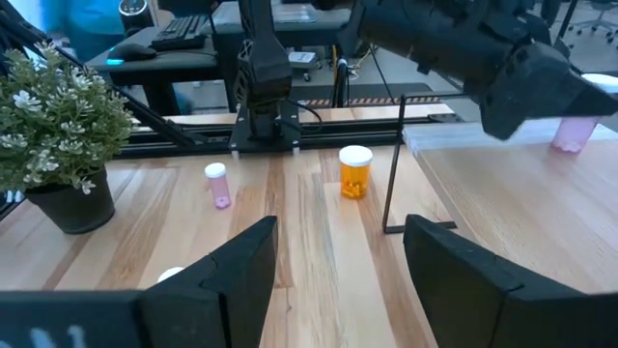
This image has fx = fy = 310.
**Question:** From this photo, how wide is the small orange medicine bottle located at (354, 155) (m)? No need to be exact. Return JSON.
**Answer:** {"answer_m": 0.04}

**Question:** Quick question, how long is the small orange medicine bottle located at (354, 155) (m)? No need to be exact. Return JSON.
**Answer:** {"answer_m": 0.08}

